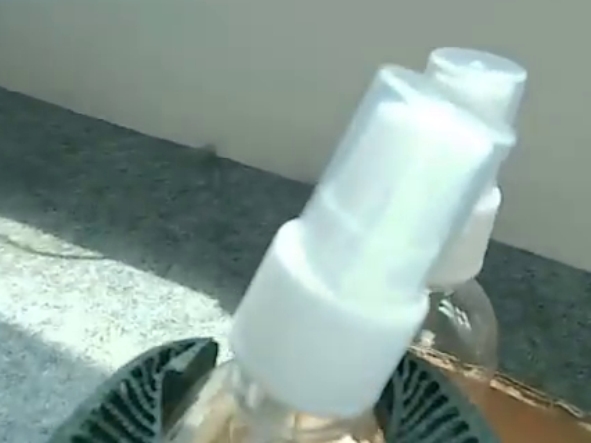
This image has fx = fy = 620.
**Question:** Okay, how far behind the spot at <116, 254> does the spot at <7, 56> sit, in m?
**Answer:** 0.110 m

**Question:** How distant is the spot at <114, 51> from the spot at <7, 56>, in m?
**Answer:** 0.084 m

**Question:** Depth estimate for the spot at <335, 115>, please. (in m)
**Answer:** 0.316 m

